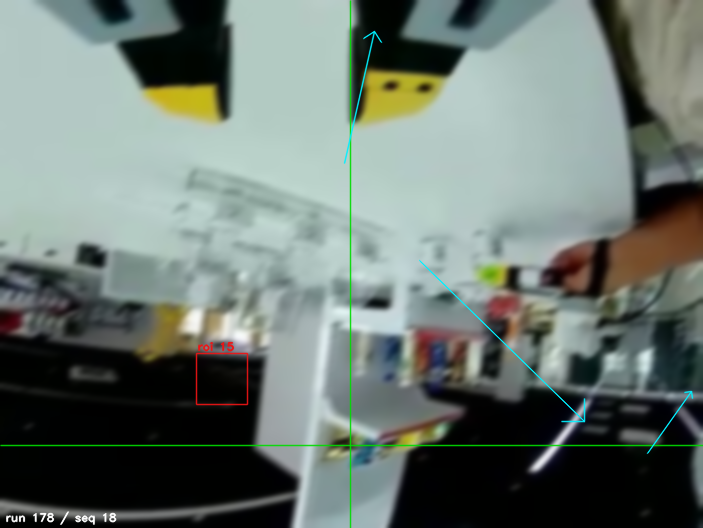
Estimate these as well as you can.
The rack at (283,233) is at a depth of forty-five centimetres.
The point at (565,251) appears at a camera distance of forty-one centimetres.
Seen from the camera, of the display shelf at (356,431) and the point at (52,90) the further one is the display shelf at (356,431).
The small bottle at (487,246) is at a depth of forty-eight centimetres.
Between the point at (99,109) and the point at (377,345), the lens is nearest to the point at (99,109).
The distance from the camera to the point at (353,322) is one hundred twenty-six centimetres.
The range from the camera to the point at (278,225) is forty-four centimetres.
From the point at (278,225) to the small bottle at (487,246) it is thirty centimetres.
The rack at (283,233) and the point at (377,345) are one hundred seven centimetres apart.
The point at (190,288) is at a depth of forty-two centimetres.
